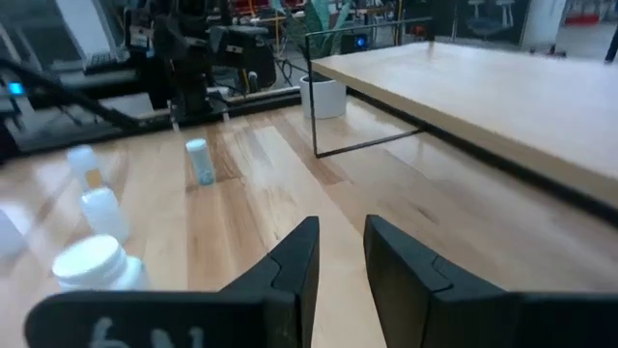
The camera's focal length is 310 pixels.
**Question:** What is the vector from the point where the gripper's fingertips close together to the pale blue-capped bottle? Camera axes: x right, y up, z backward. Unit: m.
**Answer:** (-0.168, 0.061, -0.311)

